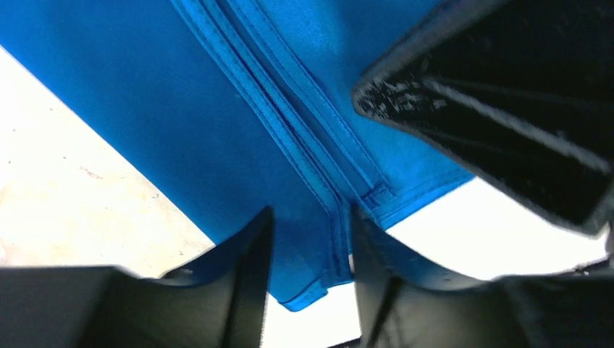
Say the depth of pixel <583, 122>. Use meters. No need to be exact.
about 0.06 m

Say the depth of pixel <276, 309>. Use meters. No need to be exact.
about 0.19 m

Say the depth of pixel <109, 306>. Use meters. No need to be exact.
about 0.03 m

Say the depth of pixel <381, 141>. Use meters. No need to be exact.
about 0.13 m

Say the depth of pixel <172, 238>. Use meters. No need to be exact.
about 0.17 m

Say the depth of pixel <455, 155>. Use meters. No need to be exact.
about 0.10 m

